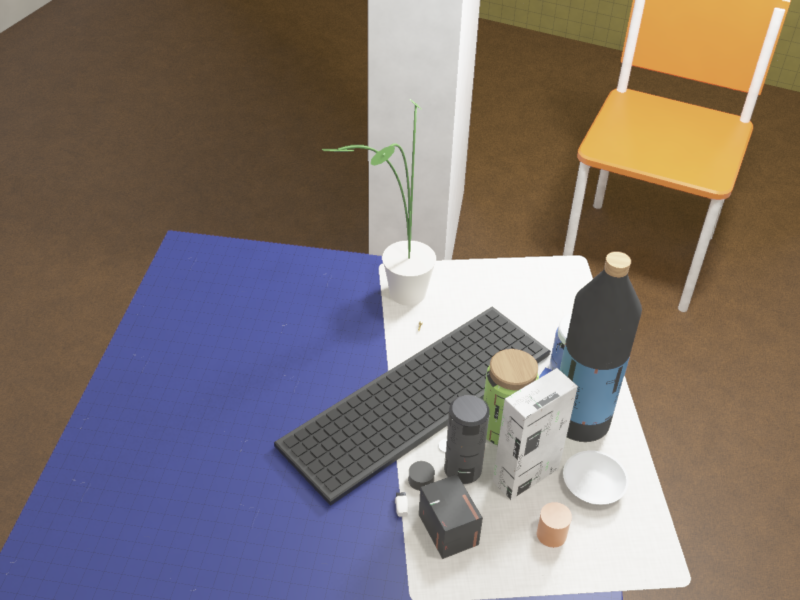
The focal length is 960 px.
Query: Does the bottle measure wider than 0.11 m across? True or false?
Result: False.
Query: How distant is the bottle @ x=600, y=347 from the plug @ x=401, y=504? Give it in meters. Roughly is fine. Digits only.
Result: 0.3
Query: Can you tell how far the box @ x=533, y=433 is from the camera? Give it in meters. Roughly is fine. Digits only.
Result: 1.2
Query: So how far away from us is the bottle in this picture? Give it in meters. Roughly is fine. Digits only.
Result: 1.2
